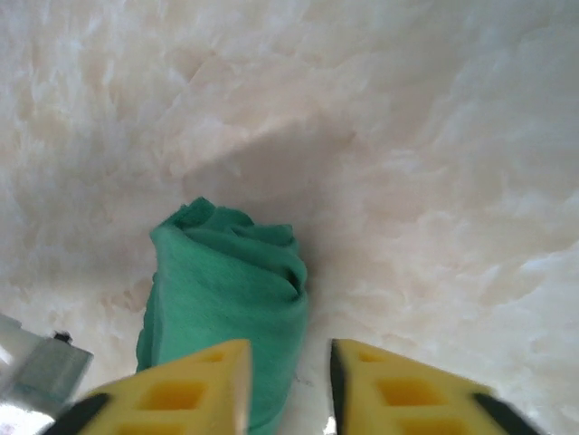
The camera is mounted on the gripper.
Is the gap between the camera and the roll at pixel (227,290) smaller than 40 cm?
yes

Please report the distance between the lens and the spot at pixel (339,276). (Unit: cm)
Roughly 21.6 cm.

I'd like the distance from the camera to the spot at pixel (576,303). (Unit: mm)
Around 159 mm.

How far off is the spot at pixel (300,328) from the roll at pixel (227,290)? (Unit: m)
~0.043 m

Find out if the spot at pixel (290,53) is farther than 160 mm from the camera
yes

